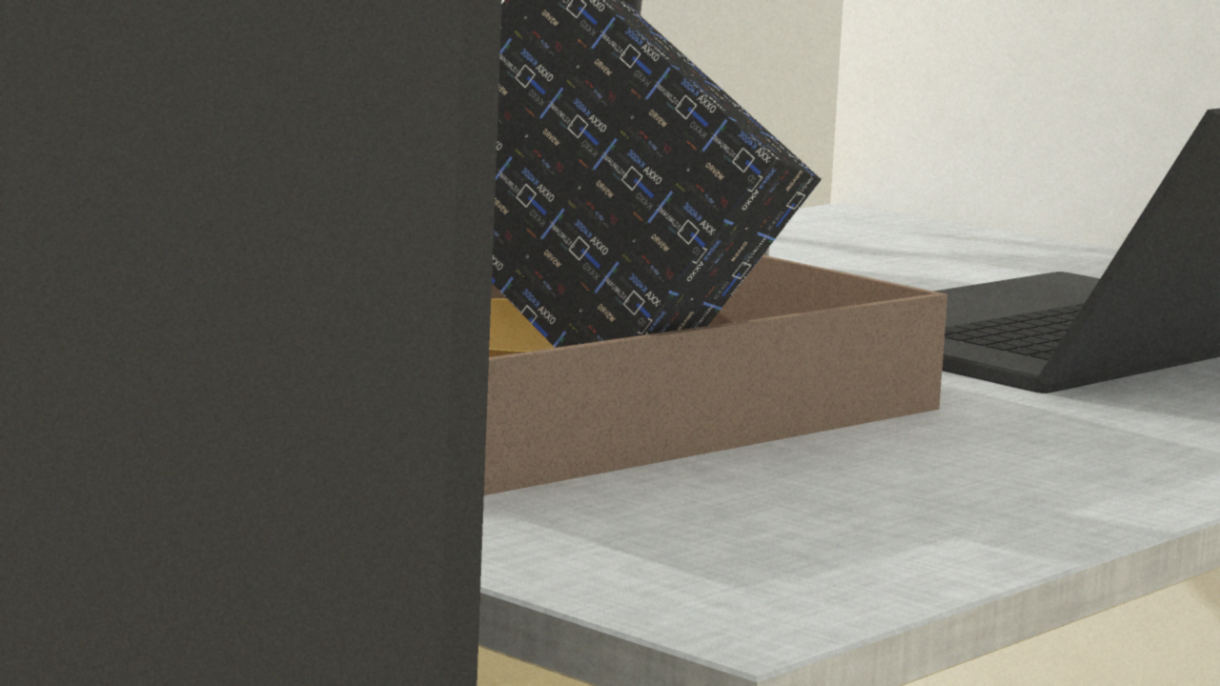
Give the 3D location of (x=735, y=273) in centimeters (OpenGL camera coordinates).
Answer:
(7.3, 4.0, -150.6)

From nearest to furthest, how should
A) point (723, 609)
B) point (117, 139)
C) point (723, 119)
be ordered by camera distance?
point (117, 139), point (723, 609), point (723, 119)

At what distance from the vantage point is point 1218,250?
5.716 feet

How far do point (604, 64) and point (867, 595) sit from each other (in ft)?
1.335

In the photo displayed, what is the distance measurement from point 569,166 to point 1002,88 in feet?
3.147

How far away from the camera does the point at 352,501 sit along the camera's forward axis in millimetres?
985

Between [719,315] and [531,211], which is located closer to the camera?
[531,211]

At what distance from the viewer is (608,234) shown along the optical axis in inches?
59.08

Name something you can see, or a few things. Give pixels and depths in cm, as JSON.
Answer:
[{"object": "box", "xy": [625, 177], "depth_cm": 150.0}]

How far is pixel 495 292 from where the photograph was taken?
1.781 metres

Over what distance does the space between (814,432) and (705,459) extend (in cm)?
10.4

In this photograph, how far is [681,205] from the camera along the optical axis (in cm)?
147.7

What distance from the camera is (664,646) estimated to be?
116.8cm

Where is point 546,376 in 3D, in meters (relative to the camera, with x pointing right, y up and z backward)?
(-0.035, -0.019, -1.423)

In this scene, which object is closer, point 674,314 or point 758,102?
point 674,314

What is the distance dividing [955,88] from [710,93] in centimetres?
96.7

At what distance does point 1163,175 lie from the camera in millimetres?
2290

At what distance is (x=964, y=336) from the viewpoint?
6.017ft
